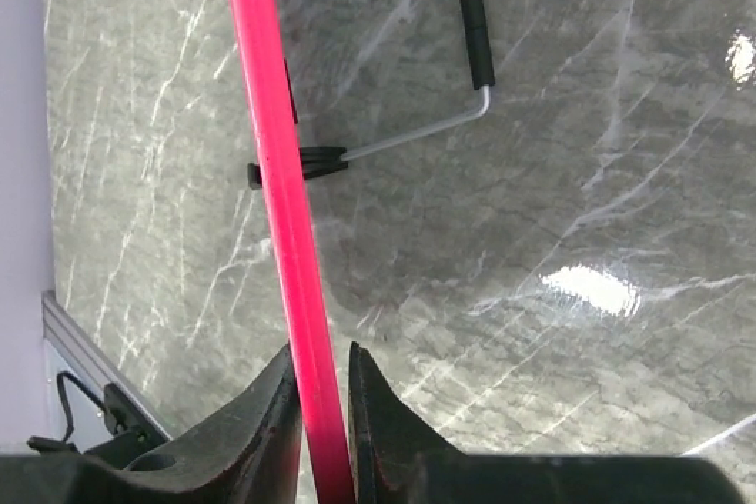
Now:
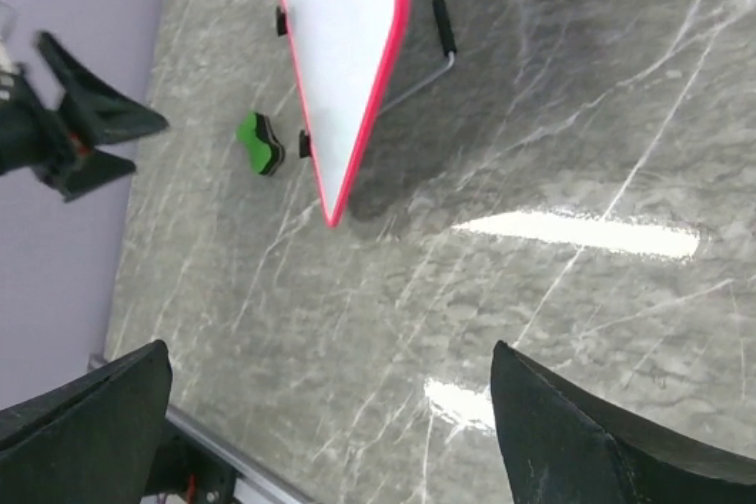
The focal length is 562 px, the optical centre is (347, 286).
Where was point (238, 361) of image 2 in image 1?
[197, 382]
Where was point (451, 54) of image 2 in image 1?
[486, 92]
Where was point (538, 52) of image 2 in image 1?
[636, 150]
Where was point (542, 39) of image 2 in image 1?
[649, 128]
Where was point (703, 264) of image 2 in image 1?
out of view
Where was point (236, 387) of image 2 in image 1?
[197, 407]
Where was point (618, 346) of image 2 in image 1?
out of view
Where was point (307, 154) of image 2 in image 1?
[259, 178]
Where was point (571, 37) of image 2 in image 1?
[703, 148]
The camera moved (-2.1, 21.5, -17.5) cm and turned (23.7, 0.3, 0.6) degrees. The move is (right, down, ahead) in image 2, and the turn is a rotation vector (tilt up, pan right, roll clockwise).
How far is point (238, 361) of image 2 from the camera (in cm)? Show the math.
Match in image 1: (197, 382)
Lens distortion: small
Corrected for the turn = (197, 382) rotated by (-23.7, -0.3, -0.6) degrees = (169, 659)
Disparity in y = 659 - 361 = 298 px
Pixels from centre = 659 - 286 = 373 px
Depth = (focal length * move down - pixels from centre * move ahead) / disparity = (562 * 21.5 - 373 * (-17.5)) / 298 = (12083 - (-6527.5)) / 298 = 18610.5 / 298 = 62.5 cm
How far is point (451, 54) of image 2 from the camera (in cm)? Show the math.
Match in image 1: (486, 92)
Lens distortion: small
Corrected for the turn = (486, 92) rotated by (-23.7, -0.3, -0.6) degrees = (475, 331)
Disparity in y = 331 - 54 = 277 px
Pixels from centre = 331 - 286 = 45 px
Depth = (focal length * move down - pixels from centre * move ahead) / disparity = (562 * 21.5 - 45 * (-17.5)) / 277 = (12083 - (-787.5)) / 277 = 12870.5 / 277 = 46.5 cm
